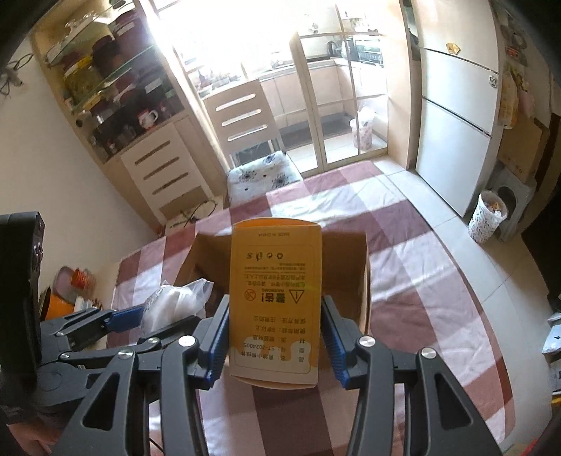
<question>Can I get the width of the yellow carton located at [275, 301], in cm? A rough figure will do. Spell it out.</question>
<answer>four centimetres</answer>
<question>Checking: how far is the yellow carton located at [275, 301] from my camera right now, in cm? A rough figure will do. Spell it out.</question>
<answer>ten centimetres</answer>
